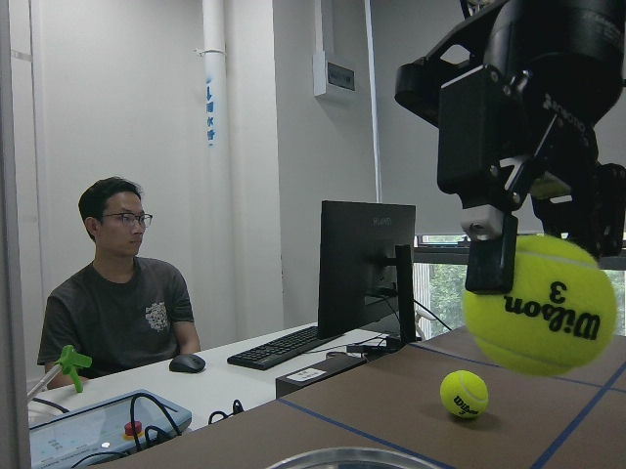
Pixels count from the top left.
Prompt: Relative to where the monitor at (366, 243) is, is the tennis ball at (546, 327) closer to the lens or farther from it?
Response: closer

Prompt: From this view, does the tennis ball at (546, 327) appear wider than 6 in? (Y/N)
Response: N

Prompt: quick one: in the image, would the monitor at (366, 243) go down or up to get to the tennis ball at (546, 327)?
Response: down

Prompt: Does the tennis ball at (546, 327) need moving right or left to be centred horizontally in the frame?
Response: left

